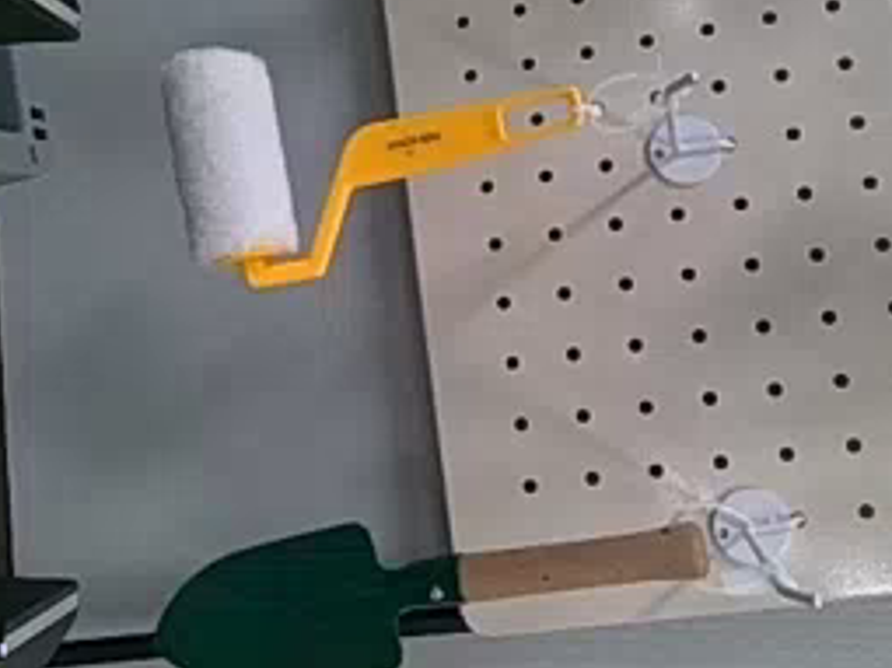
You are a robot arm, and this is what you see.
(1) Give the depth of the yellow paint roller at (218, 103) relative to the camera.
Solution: 279 mm
